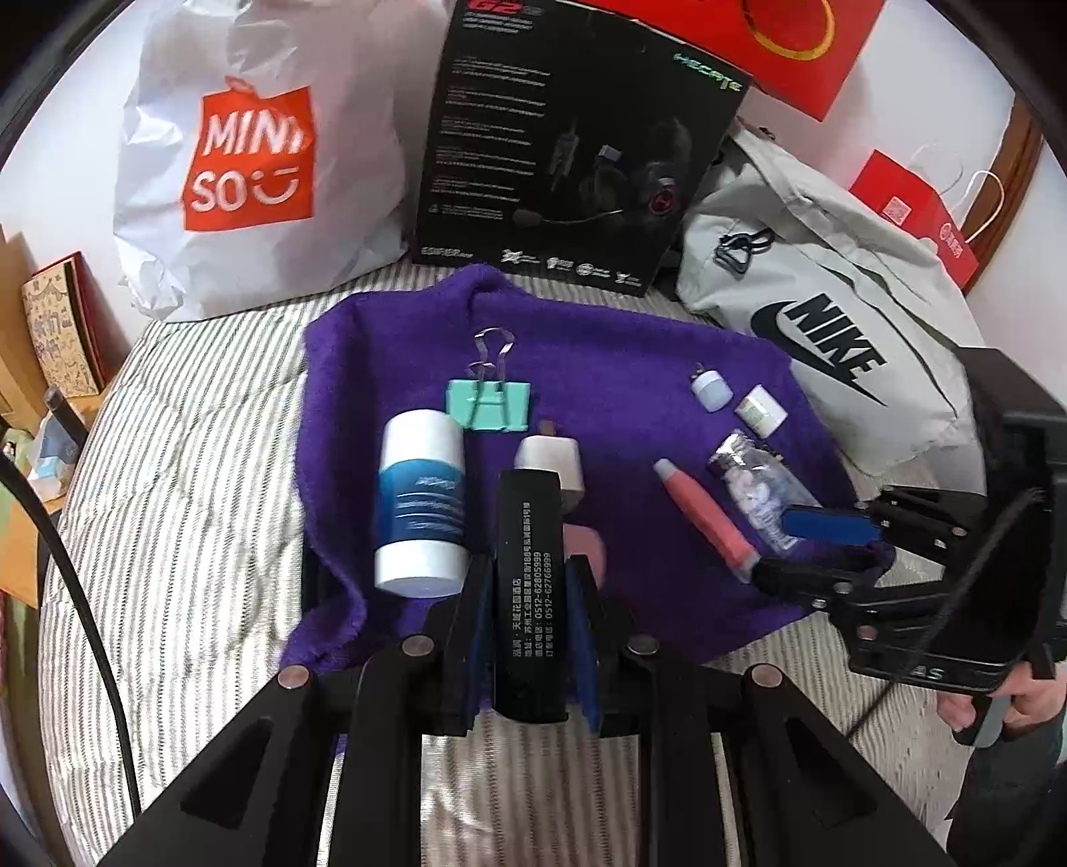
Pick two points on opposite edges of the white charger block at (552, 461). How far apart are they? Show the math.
Actual size ≈ 3.6 cm
Edge pixels: (527, 437), (583, 490)
Apparent size = sqrt((583 - 527)^2 + (490 - 437)^2) = 77 px
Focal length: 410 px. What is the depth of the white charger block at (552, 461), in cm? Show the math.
Distance from the camera = focal length * actual size / apparent size = 410 * 3.6 / 77 = 19.2 cm
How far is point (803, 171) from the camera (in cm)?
20.5
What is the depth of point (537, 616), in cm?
10.9
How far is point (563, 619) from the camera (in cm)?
10.9
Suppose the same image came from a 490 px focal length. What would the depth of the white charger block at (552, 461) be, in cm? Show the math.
Distance from the camera = focal length * actual size / apparent size = 490 * 3.6 / 77 = 22.9 cm
